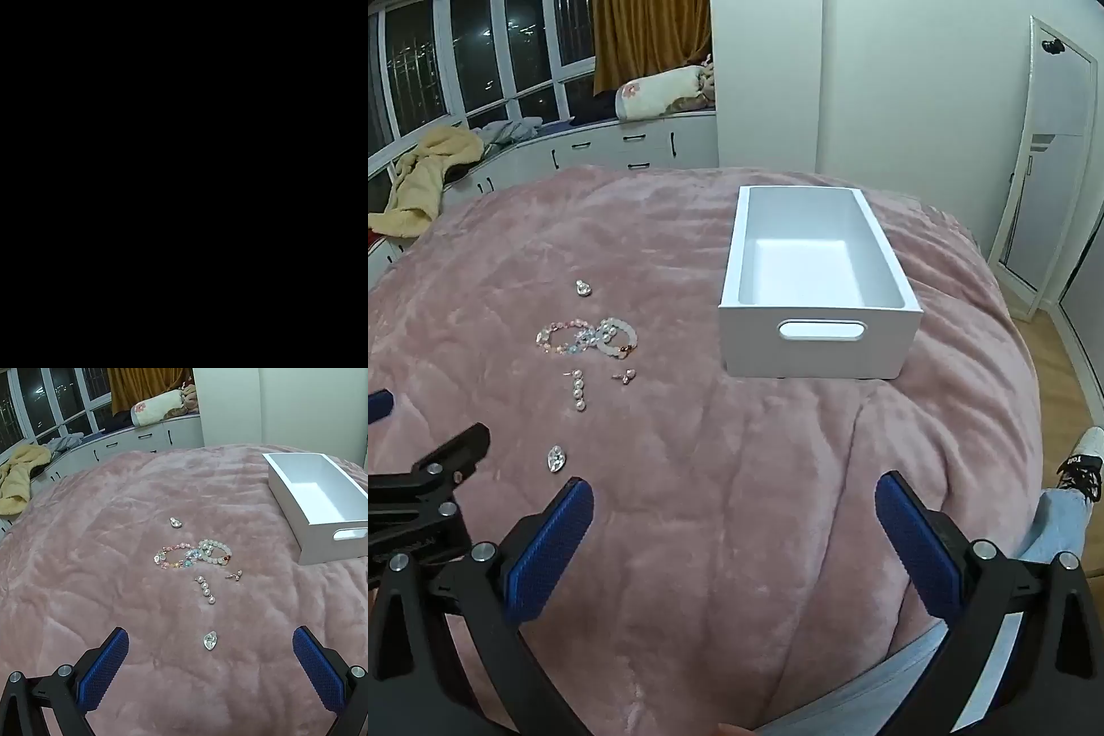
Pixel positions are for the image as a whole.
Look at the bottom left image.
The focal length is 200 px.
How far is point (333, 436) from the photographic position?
978mm

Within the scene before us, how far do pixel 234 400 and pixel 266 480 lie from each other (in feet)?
2.813

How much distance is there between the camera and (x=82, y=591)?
37.1 centimetres

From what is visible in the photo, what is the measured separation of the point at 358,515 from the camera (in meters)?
0.306

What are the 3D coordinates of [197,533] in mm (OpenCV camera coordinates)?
(30, -39, 432)

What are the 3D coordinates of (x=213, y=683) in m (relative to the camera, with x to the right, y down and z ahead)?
(0.036, 0.176, 0.229)

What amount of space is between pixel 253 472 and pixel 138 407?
141.4cm

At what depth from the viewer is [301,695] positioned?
0.183 m

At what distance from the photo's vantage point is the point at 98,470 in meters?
0.717

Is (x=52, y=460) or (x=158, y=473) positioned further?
(x=52, y=460)

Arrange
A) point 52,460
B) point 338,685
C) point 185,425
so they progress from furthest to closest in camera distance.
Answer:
point 52,460
point 185,425
point 338,685

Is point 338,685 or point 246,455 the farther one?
point 246,455

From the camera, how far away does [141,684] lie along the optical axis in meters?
0.245

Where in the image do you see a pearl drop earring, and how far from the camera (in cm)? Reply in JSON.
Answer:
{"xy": [207, 590], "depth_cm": 32.9}

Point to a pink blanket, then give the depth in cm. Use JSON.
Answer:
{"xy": [108, 549], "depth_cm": 43.8}

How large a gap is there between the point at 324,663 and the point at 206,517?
42.0 cm

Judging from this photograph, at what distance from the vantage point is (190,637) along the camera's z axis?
11.11 inches

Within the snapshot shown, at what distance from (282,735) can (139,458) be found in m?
0.961

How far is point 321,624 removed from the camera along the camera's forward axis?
0.238 m

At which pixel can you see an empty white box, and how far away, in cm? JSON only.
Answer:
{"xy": [325, 502], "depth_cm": 42.1}

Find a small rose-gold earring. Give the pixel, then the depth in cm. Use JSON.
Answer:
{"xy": [236, 576], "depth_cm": 34.1}
